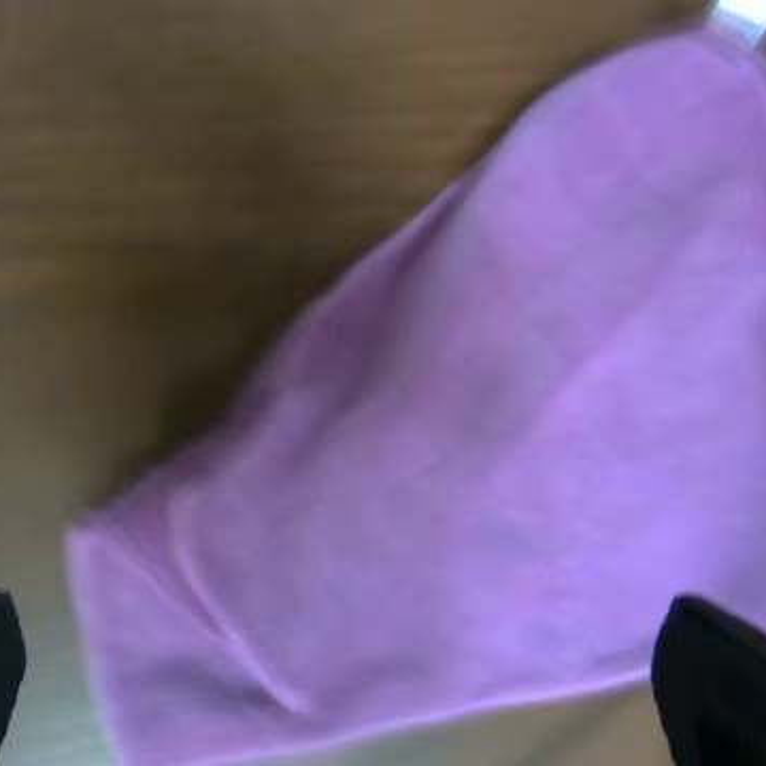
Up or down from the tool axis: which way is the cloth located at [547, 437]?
Down
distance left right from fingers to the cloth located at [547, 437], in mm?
Right: 80 millimetres
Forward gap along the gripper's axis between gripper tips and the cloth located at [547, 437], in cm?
Around 15.3 centimetres
